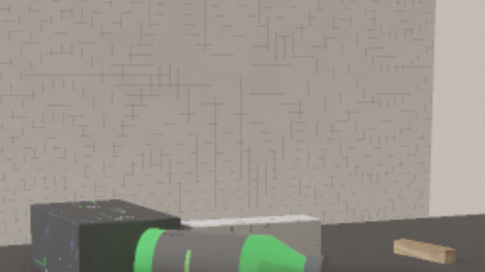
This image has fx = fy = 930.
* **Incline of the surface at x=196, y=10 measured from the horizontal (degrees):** 90 degrees
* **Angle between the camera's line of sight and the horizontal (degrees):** 3 degrees
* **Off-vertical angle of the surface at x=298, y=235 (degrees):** 0 degrees
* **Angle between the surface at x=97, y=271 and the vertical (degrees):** 0 degrees
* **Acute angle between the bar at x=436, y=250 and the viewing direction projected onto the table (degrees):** 33 degrees
